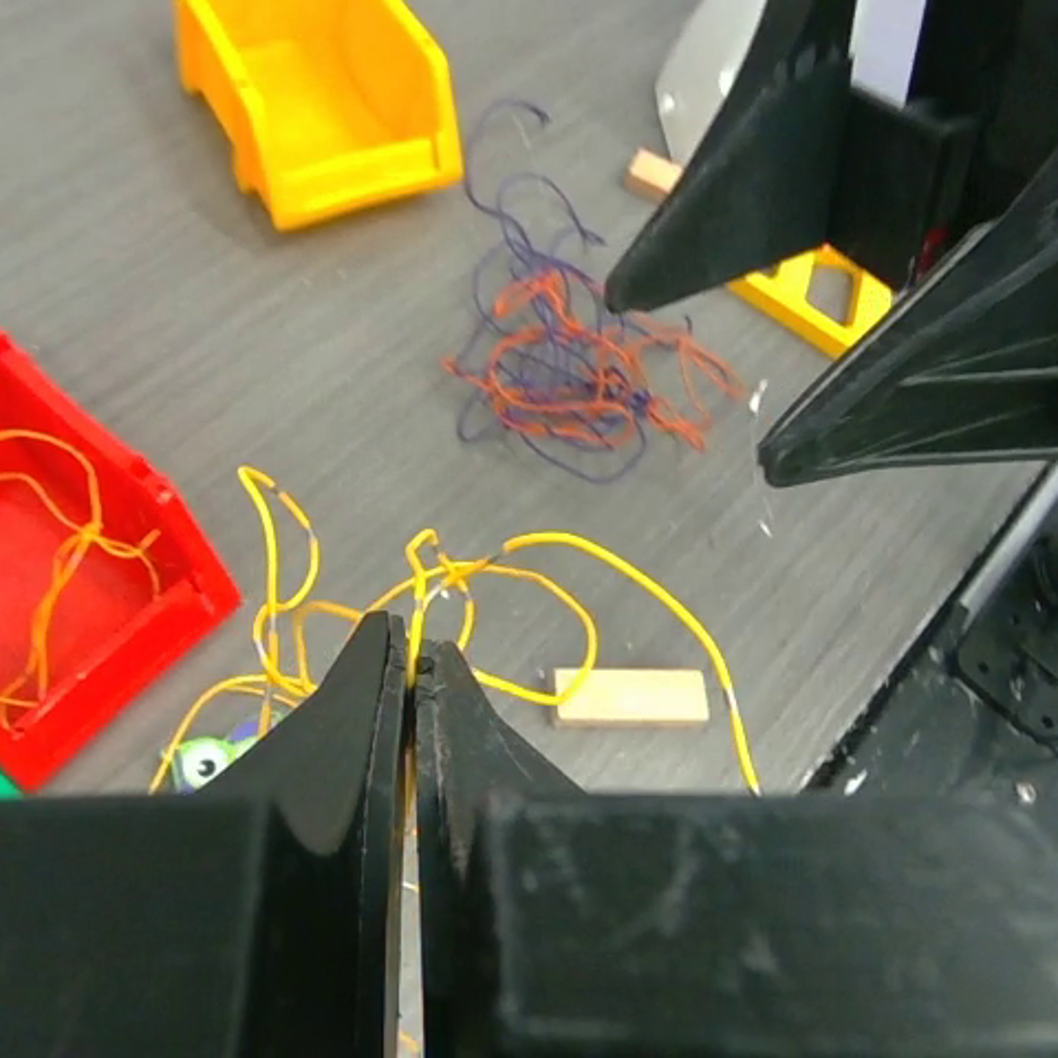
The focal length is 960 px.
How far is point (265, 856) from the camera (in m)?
0.04
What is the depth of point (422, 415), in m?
0.53
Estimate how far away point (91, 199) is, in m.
0.56
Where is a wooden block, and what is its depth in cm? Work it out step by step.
Position in the image: (627, 695)
Edge pixels: (571, 696), (706, 696)
Size in the image = 706 − 571 = 135 px
True size ≈ 6.7 cm
Distance = focal length × true size ÷ size in the image = 960 × 6.7 ÷ 135 = 47.6 cm
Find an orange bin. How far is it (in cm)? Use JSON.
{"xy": [316, 76], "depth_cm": 62.6}
